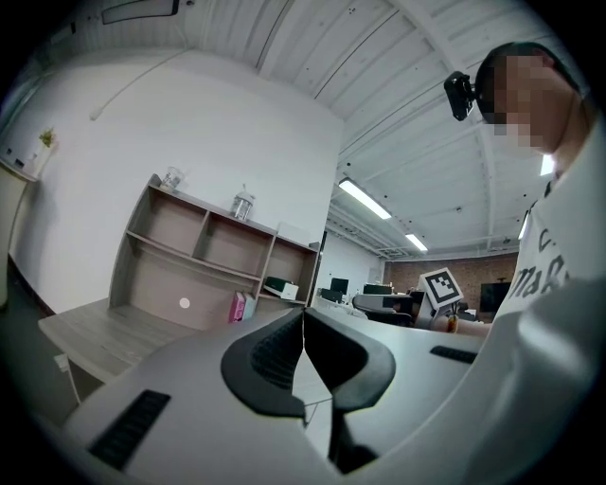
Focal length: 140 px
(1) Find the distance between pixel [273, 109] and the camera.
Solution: about 89.5 cm
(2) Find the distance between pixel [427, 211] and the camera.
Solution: about 243.8 cm
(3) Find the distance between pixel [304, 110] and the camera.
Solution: about 106.0 cm
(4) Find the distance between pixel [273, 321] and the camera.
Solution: about 8.7 cm
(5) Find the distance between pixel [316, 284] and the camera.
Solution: about 393.8 cm
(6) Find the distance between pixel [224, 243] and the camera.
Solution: about 65.6 cm
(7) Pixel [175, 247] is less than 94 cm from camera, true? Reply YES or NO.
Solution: YES
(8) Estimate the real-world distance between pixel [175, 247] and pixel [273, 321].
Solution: about 72.1 cm
